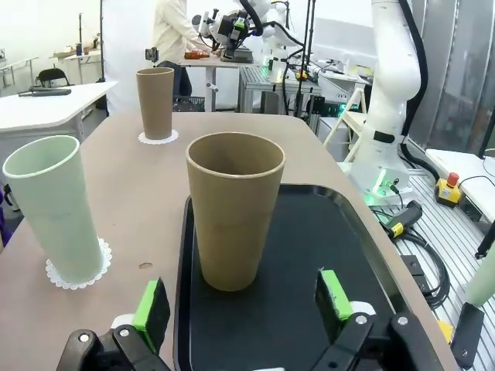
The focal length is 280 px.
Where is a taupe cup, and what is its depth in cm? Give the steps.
Position in the image: (246, 156)
Opposite edges: (235, 132), (235, 290)
Span in the image = 290 - 132 = 158 px
Actual span ≈ 17.0 cm
Depth = focal length · actual span / span in the image = 280 · 17.0 / 158 = 30.1 cm
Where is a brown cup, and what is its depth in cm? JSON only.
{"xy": [155, 81], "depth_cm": 53.8}
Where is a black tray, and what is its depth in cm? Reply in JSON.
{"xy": [267, 325], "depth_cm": 26.9}
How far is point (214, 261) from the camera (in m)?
0.270
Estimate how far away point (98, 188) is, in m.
0.450
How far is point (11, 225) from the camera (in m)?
0.972
